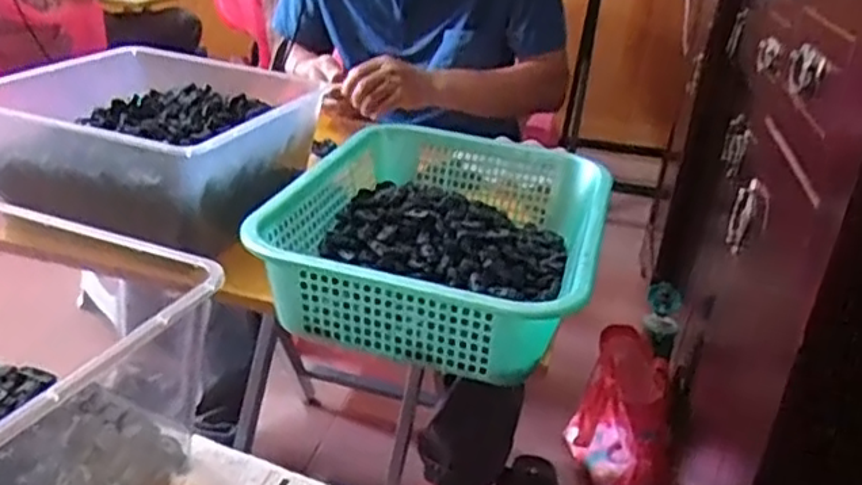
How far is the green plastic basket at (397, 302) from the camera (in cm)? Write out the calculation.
Opposite edges: (241, 224), (592, 293)
Real span ≈ 36.6 cm
Span in pixels = √((592 − 241)² + (293 − 224)²) = 358 px
Focal length ≈ 770 px
Distance = focal length × real span / span in pixels = 770 × 36.6 / 358 = 78.7 cm
